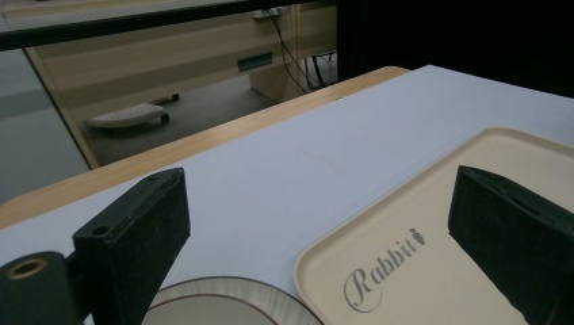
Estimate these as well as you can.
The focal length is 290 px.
[request] In this picture, how far from the camera is the spot at [96, 297]? Give it in centimeters.
[reply] 6.1
[request] Give me the depth of the tray seen at [439, 224]. Give it in centimeters.
[reply] 28.2
[request] Next, the distance between the tray seen at [439, 224] and the spot at [178, 138]. Give it in centimeters.
[reply] 154.4
[request] Need the farther of the spot at [387, 144] and the spot at [509, 103] from the camera.
[reply] spot at [509, 103]
[request] If you measured from the camera, would the spot at [119, 140] or the spot at [302, 234] be closer?
[reply] spot at [302, 234]
[request] Estimate how far from the lens the spot at [178, 138] is. Give it in centimeters.
[reply] 161.8
[request] distance camera the spot at [131, 157]
Give it in centimeters.
[reply] 43.8
